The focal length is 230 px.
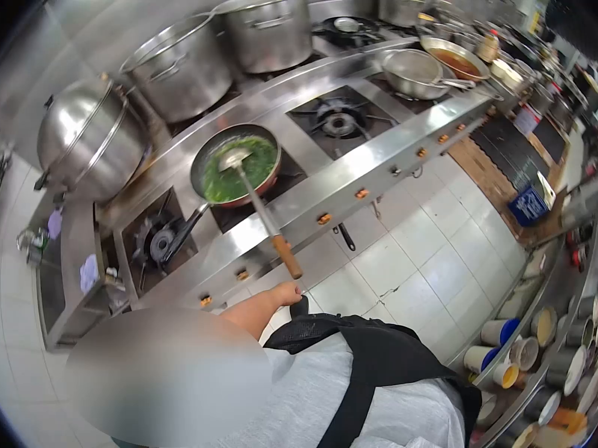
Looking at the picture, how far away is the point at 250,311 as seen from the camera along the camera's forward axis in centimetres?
40.0

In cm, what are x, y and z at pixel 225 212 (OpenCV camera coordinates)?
(-23.0, -3.6, 69.6)

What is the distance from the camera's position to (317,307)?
1.234 m

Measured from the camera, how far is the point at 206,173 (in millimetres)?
680

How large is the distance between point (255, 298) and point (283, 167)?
0.405m

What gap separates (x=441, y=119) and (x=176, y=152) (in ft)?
3.447

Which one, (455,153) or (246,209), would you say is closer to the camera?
(246,209)

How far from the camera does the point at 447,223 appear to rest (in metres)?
1.267

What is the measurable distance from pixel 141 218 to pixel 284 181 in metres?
0.573

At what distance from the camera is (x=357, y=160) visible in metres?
0.684

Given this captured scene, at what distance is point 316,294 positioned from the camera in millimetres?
1263

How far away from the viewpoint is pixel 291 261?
40.9 centimetres

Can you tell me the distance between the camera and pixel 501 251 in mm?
1175

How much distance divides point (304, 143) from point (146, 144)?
0.609m

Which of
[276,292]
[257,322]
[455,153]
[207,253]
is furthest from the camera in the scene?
[455,153]

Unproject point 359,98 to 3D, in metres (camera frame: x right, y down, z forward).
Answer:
(0.237, -0.503, 0.800)

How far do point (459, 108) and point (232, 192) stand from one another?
3.214ft

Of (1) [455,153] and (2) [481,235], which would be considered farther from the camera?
(1) [455,153]

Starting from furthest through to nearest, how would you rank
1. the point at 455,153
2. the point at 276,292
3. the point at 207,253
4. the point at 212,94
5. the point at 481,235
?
the point at 455,153 > the point at 481,235 > the point at 212,94 > the point at 207,253 > the point at 276,292

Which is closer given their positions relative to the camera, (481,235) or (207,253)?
(207,253)

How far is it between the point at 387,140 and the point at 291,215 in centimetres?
41.1

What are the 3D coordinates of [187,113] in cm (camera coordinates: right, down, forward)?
(-42.1, -42.1, 72.5)

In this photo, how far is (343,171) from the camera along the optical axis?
67.5cm
